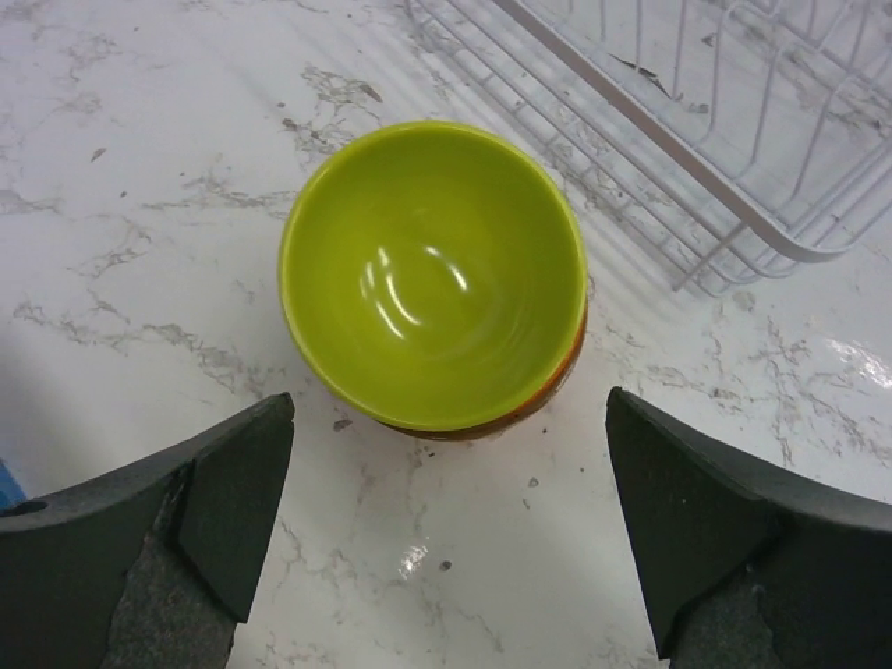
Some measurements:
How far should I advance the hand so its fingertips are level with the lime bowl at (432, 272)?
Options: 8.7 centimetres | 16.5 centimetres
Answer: 8.7 centimetres
